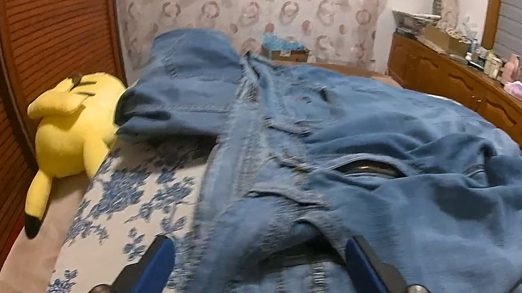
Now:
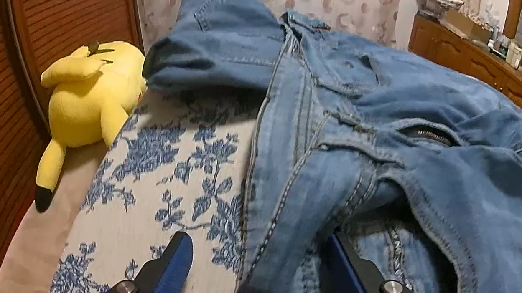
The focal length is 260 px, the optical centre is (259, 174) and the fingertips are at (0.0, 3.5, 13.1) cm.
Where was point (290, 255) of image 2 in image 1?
[212, 285]
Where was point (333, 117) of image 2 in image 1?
[273, 161]
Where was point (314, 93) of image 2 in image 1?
[263, 136]
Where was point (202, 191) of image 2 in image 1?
[160, 229]
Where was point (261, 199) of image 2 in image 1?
[202, 237]
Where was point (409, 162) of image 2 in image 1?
[335, 202]
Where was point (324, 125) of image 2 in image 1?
[262, 169]
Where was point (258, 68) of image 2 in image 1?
[212, 115]
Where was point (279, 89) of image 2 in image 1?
[228, 135]
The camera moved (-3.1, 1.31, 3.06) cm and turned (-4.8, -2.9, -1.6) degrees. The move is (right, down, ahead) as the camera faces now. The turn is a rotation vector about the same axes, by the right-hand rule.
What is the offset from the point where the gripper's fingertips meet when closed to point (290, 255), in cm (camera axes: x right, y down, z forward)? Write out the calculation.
Same point in image 1: (212, 285)
Lens distortion: small
Corrected for the turn = (212, 285) rotated by (4.8, 2.9, 1.6) degrees = (224, 258)
Shift in x = 224 - 290 = -66 px
Pixels from centre = 224 - 259 = -35 px
Depth = (focal length * move right - pixels from centre * move ahead) / shift = (260 * (-3.1) - (-35) * 3.06) / (-66) = (-806 - (-107.1)) / (-66) = -698.9 / (-66) = 10.6 cm
Right of the camera ≈ 1.3 cm
Down from the camera ≈ 3.5 cm
Offset = (right, down, depth) - fingertips = (1.3, 3.5, 10.6) - (0.0, 3.5, 13.1) = (1.3, 0.0, -2.5) cm
Would the fingertips close on that exact spot? yes
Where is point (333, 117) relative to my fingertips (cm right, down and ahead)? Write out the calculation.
Same point in image 1: (273, 161)
Lens distortion: small
Corrected for the turn = (273, 161) rotated by (4.8, 2.9, 1.6) degrees = (287, 140)
Shift in x = 287 - 333 = -46 px
Pixels from centre = 287 - 259 = 28 px
Depth = (focal length * move right - pixels from centre * move ahead) / shift = (260 * (-3.1) - 28 * 3.06) / (-46) = (-806 - 85.68) / (-46) = -891.68 / (-46) = 19.4 cm
Right of the camera ≈ 5.8 cm
Down from the camera ≈ -4.4 cm
Offset = (right, down, depth) - fingertips = (5.8, -4.4, 19.4) - (0.0, 3.5, 13.1) = (5.8, -7.9, 6.3) cm
Would the fingertips close on that exact spot? no
